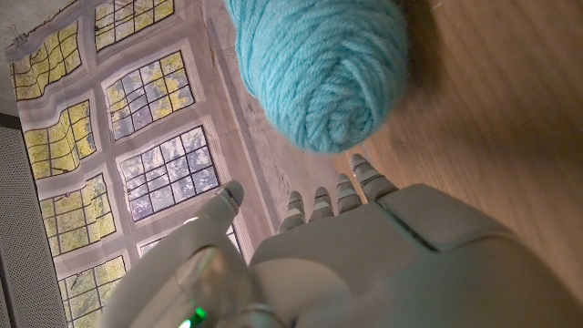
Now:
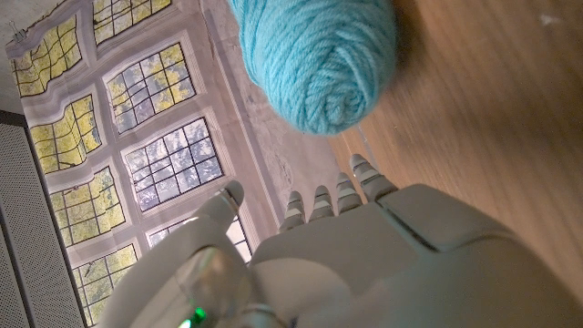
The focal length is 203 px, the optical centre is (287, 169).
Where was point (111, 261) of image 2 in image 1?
[99, 272]
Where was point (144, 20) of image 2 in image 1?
[146, 28]
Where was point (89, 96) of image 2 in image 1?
[87, 101]
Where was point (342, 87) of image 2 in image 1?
[348, 103]
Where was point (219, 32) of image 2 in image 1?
[220, 41]
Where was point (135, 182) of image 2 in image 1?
[128, 190]
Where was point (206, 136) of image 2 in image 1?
[203, 145]
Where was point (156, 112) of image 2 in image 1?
[154, 119]
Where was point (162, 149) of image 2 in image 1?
[158, 158]
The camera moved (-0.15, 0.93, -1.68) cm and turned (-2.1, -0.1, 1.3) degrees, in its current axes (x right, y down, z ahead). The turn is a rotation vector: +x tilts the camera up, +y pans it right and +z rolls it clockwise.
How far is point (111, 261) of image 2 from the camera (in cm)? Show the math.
Match in image 1: (99, 272)
Lens distortion: small, but non-square pixels can throw off triangulation
Estimated depth ≈ 62.7 cm
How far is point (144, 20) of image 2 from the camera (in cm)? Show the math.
Match in image 1: (146, 28)
Lens distortion: small, but non-square pixels can throw off triangulation
Estimated depth ≈ 63.2 cm
